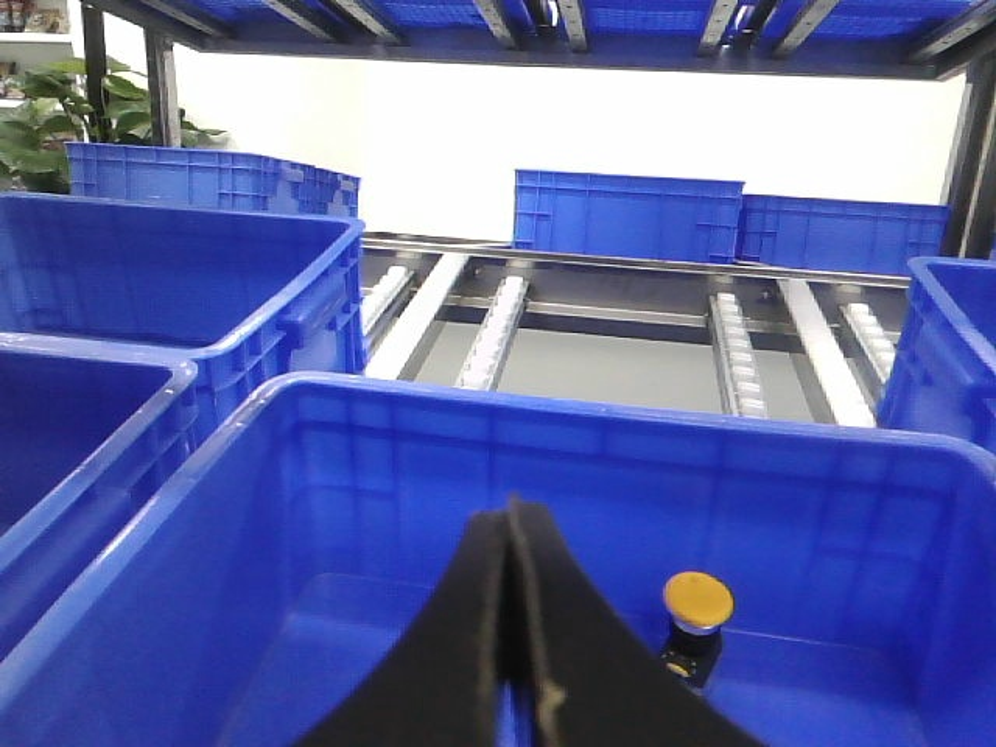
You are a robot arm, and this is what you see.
- the yellow button near 696,598 width (centimetres): 3.6
- deeper object, the blue crate near 288,553 vs the yellow button near 696,598: blue crate
- Euclidean the yellow button near 696,598–the blue box near 220,179 (centimetres): 136.7
